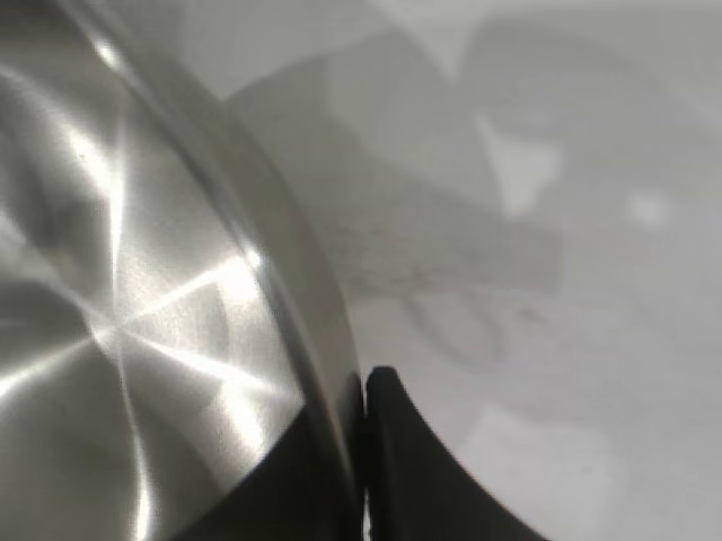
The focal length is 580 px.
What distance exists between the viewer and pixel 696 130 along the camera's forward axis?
0.603 ft

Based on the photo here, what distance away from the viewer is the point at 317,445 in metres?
0.088

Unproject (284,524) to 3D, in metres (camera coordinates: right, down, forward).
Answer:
(-0.009, 0.031, 0.067)

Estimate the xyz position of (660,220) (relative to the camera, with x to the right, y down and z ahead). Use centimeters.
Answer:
(9.7, -1.2, 19.2)

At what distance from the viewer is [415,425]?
96 millimetres

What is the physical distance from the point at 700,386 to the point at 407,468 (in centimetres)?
15.3

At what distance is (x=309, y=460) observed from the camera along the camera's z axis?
8.3cm

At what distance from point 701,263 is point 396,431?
5.73 inches

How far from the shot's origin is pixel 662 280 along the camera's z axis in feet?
0.636

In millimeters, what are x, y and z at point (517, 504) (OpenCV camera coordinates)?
(58, 93, 220)

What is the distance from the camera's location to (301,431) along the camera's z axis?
9.2cm

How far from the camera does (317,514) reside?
70mm

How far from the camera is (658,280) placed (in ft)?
0.638

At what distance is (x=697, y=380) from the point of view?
0.193 meters
